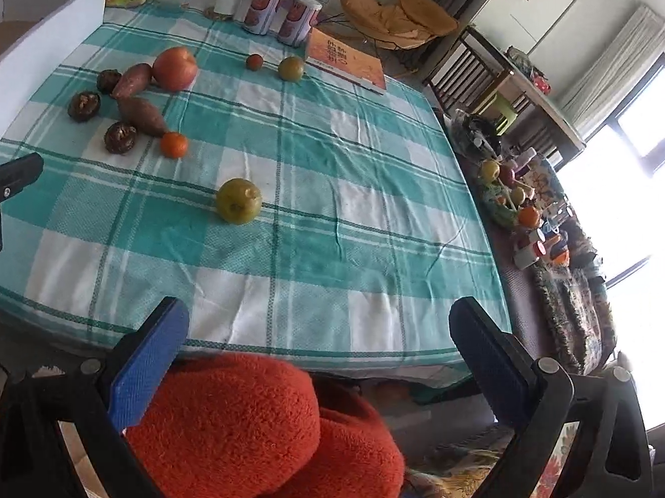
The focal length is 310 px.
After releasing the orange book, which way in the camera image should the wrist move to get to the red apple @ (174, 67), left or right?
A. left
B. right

A. left

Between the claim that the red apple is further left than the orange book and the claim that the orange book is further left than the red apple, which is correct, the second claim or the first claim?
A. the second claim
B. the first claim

B. the first claim

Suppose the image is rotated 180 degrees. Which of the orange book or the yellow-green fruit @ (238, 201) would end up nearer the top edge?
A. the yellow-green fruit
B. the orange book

A. the yellow-green fruit

